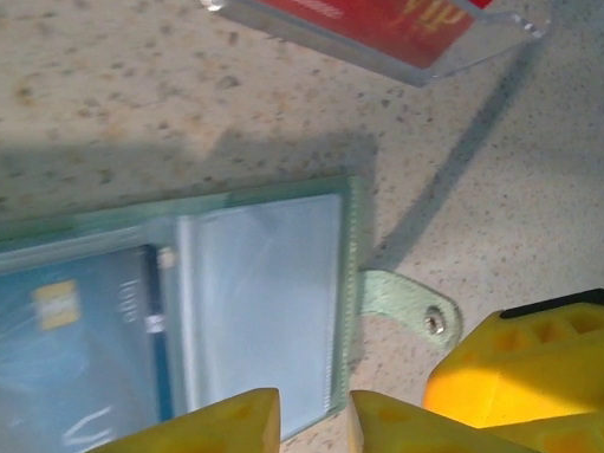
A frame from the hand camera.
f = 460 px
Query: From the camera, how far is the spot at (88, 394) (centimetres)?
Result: 11.7 centimetres
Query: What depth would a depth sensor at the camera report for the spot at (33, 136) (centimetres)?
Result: 10.5 centimetres
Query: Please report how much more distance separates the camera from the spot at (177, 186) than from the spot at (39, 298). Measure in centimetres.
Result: 2.7 centimetres
